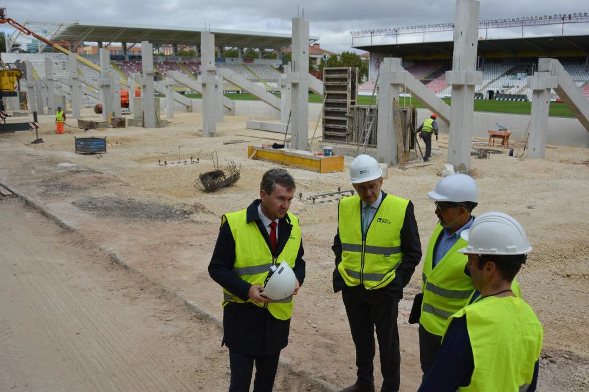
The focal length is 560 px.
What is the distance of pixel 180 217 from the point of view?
1131 centimetres

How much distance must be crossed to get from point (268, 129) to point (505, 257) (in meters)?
27.7

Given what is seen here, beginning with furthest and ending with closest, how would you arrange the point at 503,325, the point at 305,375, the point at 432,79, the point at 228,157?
the point at 432,79 > the point at 228,157 > the point at 305,375 > the point at 503,325

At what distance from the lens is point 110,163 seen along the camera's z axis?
18896 millimetres

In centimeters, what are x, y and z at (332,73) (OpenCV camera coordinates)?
(148, -475, 2166)

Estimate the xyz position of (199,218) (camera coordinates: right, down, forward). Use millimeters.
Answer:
(-1918, 463, 11197)

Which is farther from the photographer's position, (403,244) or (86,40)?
(86,40)

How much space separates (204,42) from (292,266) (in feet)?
84.8

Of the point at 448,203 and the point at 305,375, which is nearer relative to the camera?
the point at 448,203

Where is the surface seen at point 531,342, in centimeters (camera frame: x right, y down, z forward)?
(97, 60, 227)

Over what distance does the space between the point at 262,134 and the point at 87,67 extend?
161ft

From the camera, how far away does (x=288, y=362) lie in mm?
5143

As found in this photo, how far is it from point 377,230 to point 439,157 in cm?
1686

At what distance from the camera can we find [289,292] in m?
3.48

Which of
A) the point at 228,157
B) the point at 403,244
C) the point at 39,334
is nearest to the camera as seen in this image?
the point at 403,244

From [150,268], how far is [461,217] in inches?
219

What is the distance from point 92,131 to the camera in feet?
99.1

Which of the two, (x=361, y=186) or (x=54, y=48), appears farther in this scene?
(x=54, y=48)

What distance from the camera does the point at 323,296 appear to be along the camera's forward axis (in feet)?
22.9

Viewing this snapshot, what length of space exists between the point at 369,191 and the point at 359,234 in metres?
0.33

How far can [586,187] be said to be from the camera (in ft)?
47.4

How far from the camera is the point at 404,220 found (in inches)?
157

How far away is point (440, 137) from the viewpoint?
26901 millimetres
